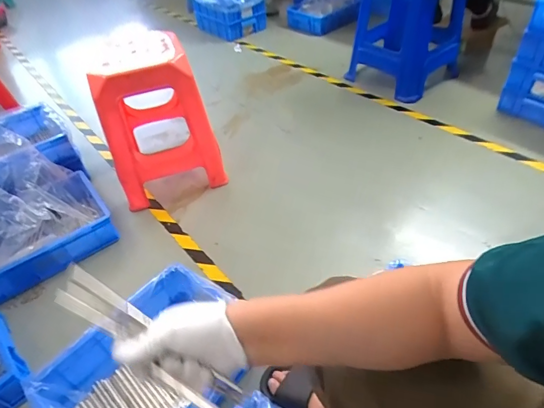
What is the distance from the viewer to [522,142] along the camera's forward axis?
126.1cm

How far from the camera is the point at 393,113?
5.535 ft

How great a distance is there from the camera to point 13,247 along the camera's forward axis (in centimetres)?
109.4

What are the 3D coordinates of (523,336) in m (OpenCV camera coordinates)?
(0.169, 0.089, 0.250)

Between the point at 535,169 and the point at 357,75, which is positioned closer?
the point at 535,169

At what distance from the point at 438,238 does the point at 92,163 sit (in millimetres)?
1413

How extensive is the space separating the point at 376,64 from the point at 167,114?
1009 millimetres

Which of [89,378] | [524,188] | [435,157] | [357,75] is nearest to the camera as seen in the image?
[89,378]

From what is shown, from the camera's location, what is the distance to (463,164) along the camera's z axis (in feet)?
4.346

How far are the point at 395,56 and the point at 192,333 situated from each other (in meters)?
1.723

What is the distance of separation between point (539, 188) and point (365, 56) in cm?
96.8

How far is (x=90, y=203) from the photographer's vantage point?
4.478 ft

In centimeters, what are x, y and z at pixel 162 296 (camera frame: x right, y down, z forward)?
(-28.9, 24.4, 98.6)

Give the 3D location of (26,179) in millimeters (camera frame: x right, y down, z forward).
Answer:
(-837, -83, 1272)

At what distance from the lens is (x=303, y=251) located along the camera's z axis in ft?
4.325

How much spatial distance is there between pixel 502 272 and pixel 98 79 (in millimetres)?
1122

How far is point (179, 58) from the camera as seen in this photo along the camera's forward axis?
125.2 centimetres

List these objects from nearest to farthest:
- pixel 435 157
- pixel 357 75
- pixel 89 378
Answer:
1. pixel 89 378
2. pixel 435 157
3. pixel 357 75

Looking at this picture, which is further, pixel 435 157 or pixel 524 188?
pixel 435 157

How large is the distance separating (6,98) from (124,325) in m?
2.373

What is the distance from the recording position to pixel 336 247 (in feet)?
4.327

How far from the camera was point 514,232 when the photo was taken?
129.6 cm
